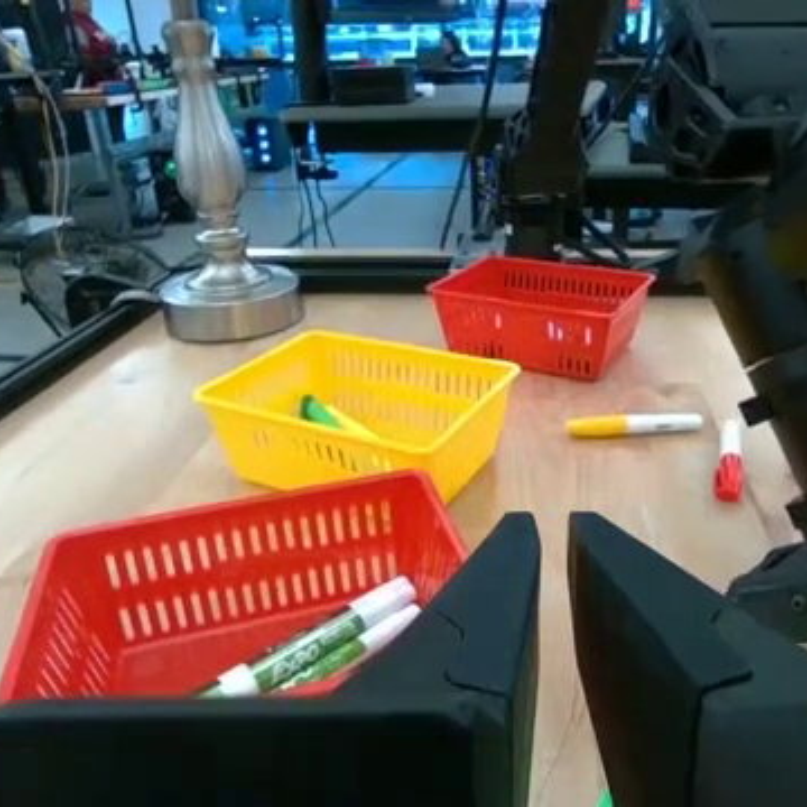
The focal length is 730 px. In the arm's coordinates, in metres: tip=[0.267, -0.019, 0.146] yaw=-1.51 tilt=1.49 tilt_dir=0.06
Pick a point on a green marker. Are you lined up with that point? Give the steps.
Green marker: pixel (256, 675)
Spot straight below the gripper: below the picture
Offset right in the picture ≈ -0.093 m
Offset up in the picture ≈ 0.115 m
Picture right, in the arm's axes = (cos(yaw), sin(yaw)) = (cos(-1.51), sin(-1.51)) = (0.061, -0.998)
Picture up, in the arm's axes = (-sin(yaw), cos(yaw)) = (0.998, 0.061)
Move = offset right × picture right + offset up × picture up = -0.093 × (0.061, -0.998) + 0.115 × (0.998, 0.061) = (0.109, 0.100) m
Target = tip + move = (0.267, -0.019) + (0.109, 0.100) = (0.376, 0.081) m
Length of the move = √(0.109² + 0.100²) = 0.148 m
Lined up (within 0.02 m)? 0.148 ≥ 0.02, so no
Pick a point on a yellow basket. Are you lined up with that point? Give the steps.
Yellow basket: pixel (427, 395)
Spot straight below the gripper: below the picture
Offset right in the picture ≈ -0.042 m
Offset up in the picture ≈ 0.327 m
Picture right, in the arm's axes = (cos(yaw), sin(yaw)) = (cos(-1.51), sin(-1.51)) = (0.061, -0.998)
Picture up, in the arm's axes = (-sin(yaw), cos(yaw)) = (0.998, 0.061)
Move = offset right × picture right + offset up × picture up = -0.042 × (0.061, -0.998) + 0.327 × (0.998, 0.061) = (0.324, 0.062) m
Target = tip + move = (0.267, -0.019) + (0.324, 0.062) = (0.591, 0.043) m
Length of the move = √(0.324² + 0.062²) = 0.330 m
Lined up (within 0.02 m)? 0.330 ≥ 0.02, so no
